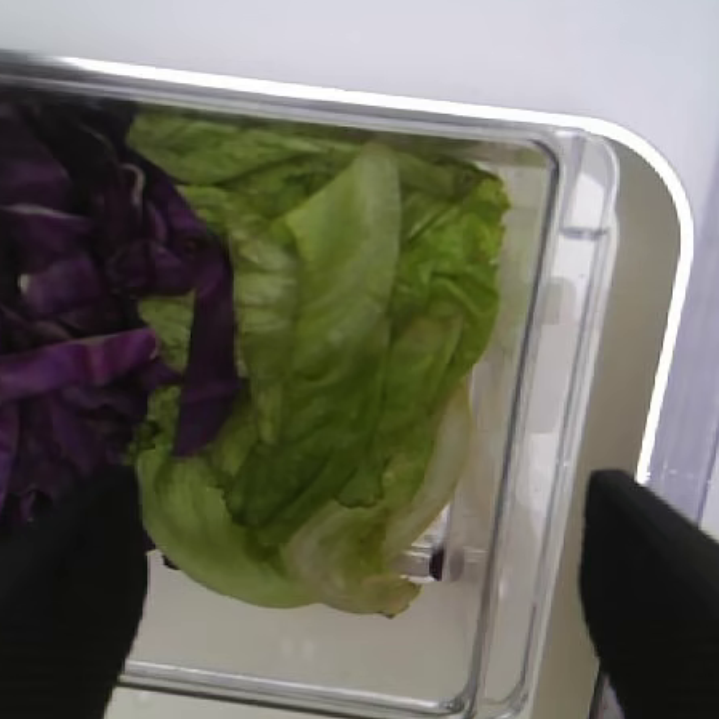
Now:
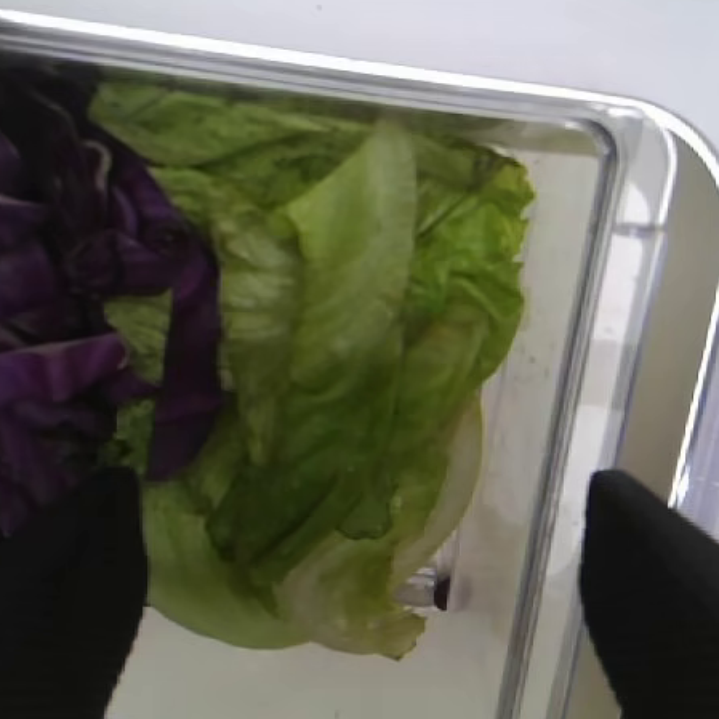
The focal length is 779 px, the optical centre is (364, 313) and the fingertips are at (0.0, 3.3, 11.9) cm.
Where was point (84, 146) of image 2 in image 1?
[122, 168]
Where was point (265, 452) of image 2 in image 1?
[274, 431]
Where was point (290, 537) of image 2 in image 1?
[293, 503]
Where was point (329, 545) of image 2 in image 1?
[327, 512]
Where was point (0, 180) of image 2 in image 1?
[53, 197]
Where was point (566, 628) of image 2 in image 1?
[535, 587]
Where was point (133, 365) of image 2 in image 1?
[162, 356]
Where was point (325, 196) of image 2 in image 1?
[318, 207]
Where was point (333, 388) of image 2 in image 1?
[329, 374]
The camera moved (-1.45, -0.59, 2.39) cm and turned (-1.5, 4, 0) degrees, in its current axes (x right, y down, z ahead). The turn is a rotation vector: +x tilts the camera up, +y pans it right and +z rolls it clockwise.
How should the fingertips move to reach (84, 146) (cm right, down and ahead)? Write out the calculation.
Same point in image 1: (122, 168)
Lens distortion: small
With the camera's turn undone = (122, 168) rotated by (1.5, -4, 0) degrees = (59, 143)
Parallax in x = 59 - 84 = -25 px
Pixels from centre = 59 - 364 = -305 px
Depth = (focal length × move right - pixels from centre × move ahead) / parallax = (779 × (-1.45) - (-305) × 2.39) / (-25) = (-1129.55 - (-728.95)) / (-25) = -400.6 / (-25) = 16.0 cm
Right of the camera = (x - centre x) × depth / focal length = (84 - 364) × 16.0 / 779 = -5.8 cm
Down from the camera = (y - centre y) × depth / focal length = (146 - 313) × 16.0 / 779 = -3.4 cm
Offset = (right, down, depth) - fingertips = (-5.8, -3.4, 16.0) - (0.0, 3.3, 11.9) = (-5.8, -6.7, 4.1) cm
Would closing now pinch that exact spot? no
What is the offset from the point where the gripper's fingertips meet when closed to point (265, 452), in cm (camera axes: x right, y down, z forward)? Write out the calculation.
Same point in image 1: (274, 431)
Lens distortion: small
With the camera's turn undone = (274, 431) rotated by (1.5, -4, 0) degrees = (219, 411)
Parallax in x = 219 - 265 = -46 px
Pixels from centre = 219 - 364 = -145 px
Depth = (focal length × move right - pixels from centre × move ahead) / parallax = (779 × (-1.45) - (-145) × 2.39) / (-46) = (-1129.55 - (-346.55)) / (-46) = -783 / (-46) = 17.0 cm
Right of the camera = (x - centre x) × depth / focal length = (265 - 364) × 17.0 / 779 = -2.2 cm
Down from the camera = (y - centre y) × depth / focal length = (452 - 313) × 17.0 / 779 = 3.0 cm
Offset = (right, down, depth) - fingertips = (-2.2, 3.0, 17.0) - (0.0, 3.3, 11.9) = (-2.2, -0.3, 5.1) cm
Would closing now pinch that exact spot? no
